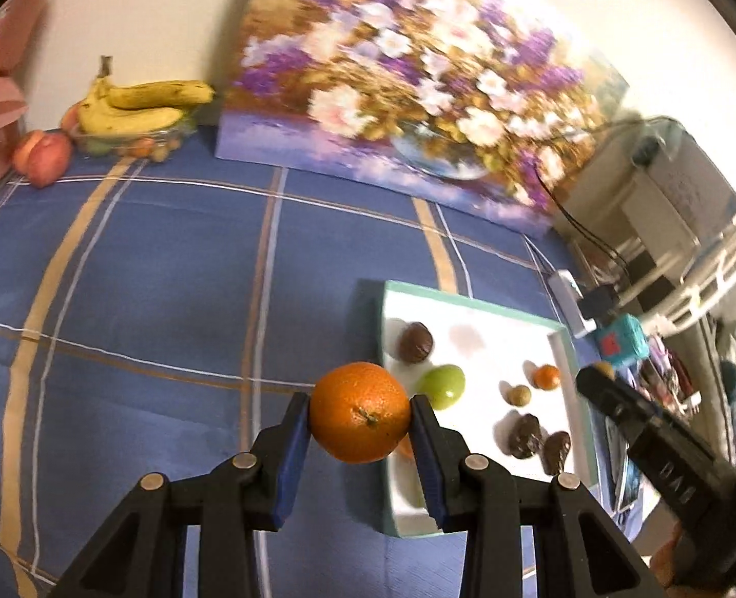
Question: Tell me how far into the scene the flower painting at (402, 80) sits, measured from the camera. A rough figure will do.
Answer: Approximately 33cm.

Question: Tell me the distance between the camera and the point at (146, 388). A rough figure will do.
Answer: Approximately 19cm.

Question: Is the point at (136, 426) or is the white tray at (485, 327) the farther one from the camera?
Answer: The white tray at (485, 327).

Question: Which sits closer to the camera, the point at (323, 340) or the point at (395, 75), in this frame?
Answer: The point at (323, 340).

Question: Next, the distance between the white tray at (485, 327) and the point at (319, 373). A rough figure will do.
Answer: Approximately 21cm.

